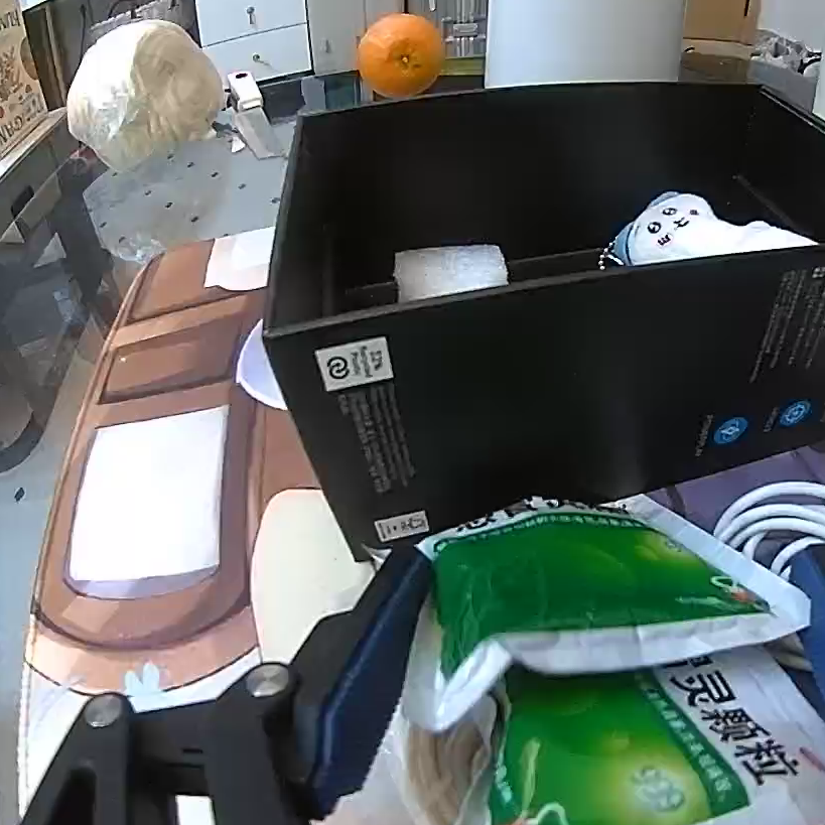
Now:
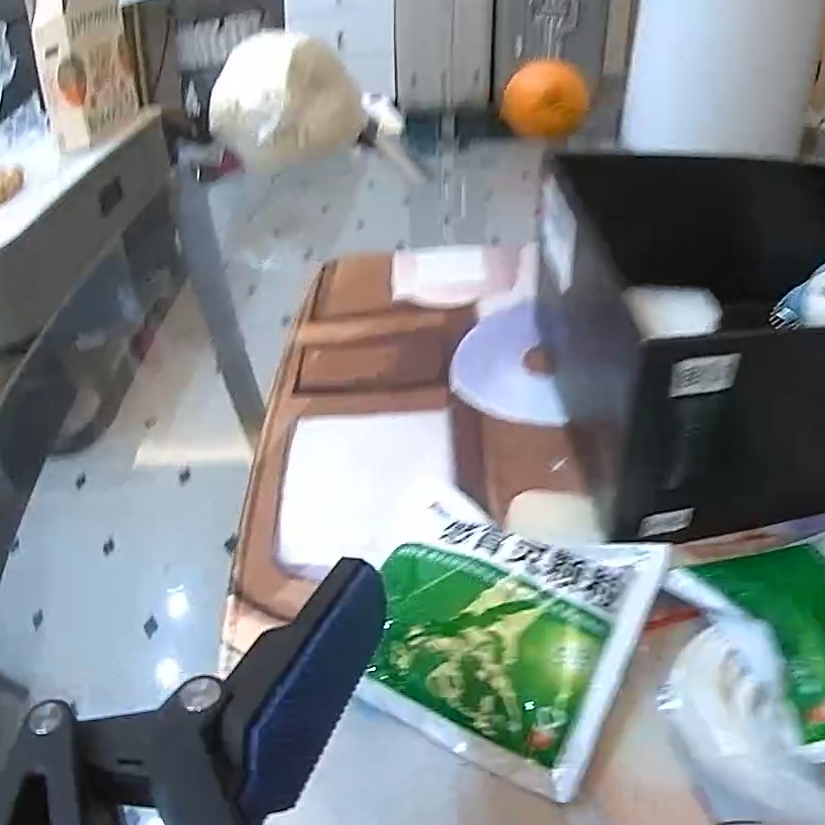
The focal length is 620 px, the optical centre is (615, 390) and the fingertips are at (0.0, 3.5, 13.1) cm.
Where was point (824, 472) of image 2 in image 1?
[602, 455]
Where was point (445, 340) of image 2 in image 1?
[240, 329]
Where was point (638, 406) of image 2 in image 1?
[293, 406]
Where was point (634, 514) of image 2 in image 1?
[360, 520]
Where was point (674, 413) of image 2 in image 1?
[342, 410]
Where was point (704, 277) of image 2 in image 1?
[501, 231]
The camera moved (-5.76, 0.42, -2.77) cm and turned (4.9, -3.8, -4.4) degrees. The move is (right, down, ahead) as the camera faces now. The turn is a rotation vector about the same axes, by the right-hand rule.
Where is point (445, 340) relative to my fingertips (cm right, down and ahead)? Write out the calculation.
In image 1: (240, 329)
Lens distortion: too large to triangulate
Depth ~ 24.0 cm
Right of the camera ~ -6.8 cm
Down from the camera ~ -2.0 cm
From the fingertips = (right, down, depth) - fingertips = (-6.8, -2.0, 24.0) - (0.0, 3.5, 13.1) = (-6.8, -5.5, 10.9) cm
Between the fingers? no
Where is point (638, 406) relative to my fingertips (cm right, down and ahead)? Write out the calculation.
In image 1: (293, 406)
Lens distortion: significant, but it mostly cancels in the depth
With the camera's turn undone = (293, 406) rotated by (-4.9, 3.8, 4.4) degrees = (340, 435)
Parallax in x = 340 - 638 = -298 px
Pixels from centre = 340 - 615 = -275 px
Depth = (focal length * move right - pixels from centre * move ahead) / parallax = (620 * (-5.76) - (-275) * (-2.77)) / (-298) = (-3571.2 - 761.75) / (-298) = -4332.95 / (-298) = 14.5 cm
Right of the camera = (x - centre x) * depth / focal length = (638 - 615) * 14.5 / 620 = 0.5 cm
Down from the camera = (y - centre y) * depth / focal length = (406 - 390) * 14.5 / 620 = 0.4 cm
From the fingertips = (right, down, depth) - fingertips = (0.5, 0.4, 14.5) - (0.0, 3.5, 13.1) = (0.5, -3.1, 1.4) cm
Between the fingers? no
